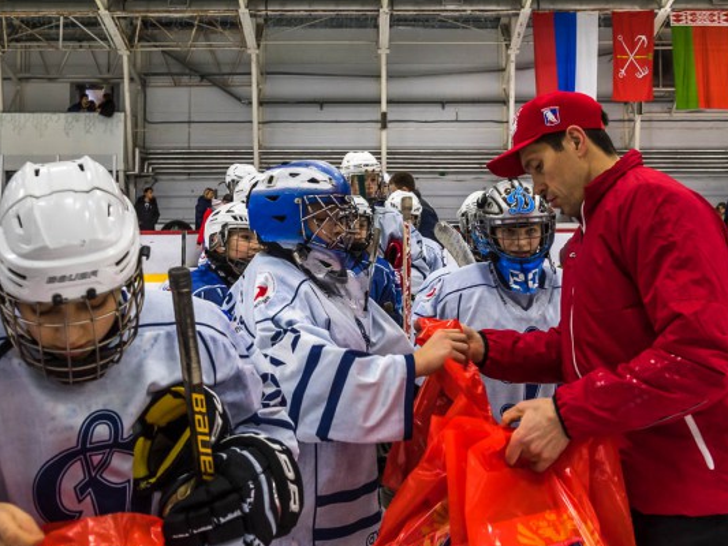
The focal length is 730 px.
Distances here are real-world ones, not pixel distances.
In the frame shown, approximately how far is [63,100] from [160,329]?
47.5 ft

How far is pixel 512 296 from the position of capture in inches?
96.5

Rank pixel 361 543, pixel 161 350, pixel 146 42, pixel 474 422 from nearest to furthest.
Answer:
pixel 161 350
pixel 474 422
pixel 361 543
pixel 146 42

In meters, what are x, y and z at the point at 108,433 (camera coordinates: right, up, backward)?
(-0.40, -0.25, -1.13)

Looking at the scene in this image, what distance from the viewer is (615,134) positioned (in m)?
13.9

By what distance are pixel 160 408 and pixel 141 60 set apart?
14.2m

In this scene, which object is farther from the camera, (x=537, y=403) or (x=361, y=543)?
(x=361, y=543)

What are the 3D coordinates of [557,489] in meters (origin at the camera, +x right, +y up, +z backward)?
(0.36, -0.40, -1.35)

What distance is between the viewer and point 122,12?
38.6 ft

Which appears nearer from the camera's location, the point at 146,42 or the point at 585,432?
the point at 585,432

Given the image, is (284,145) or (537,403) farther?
(284,145)

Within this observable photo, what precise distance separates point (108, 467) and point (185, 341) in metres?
0.31

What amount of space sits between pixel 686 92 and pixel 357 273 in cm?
1125

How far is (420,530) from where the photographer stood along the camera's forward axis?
1.47 m

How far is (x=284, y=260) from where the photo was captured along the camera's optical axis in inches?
70.4

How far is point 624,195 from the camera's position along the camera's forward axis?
137 cm

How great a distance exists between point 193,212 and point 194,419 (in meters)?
13.5

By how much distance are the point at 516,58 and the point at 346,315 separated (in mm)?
13090

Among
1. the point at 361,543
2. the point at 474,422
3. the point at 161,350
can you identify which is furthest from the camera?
the point at 361,543

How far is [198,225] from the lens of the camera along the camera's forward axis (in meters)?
12.7

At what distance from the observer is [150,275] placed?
8.56 m

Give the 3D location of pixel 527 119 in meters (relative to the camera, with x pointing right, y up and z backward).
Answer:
(0.35, 0.33, -1.55)

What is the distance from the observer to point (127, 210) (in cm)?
114
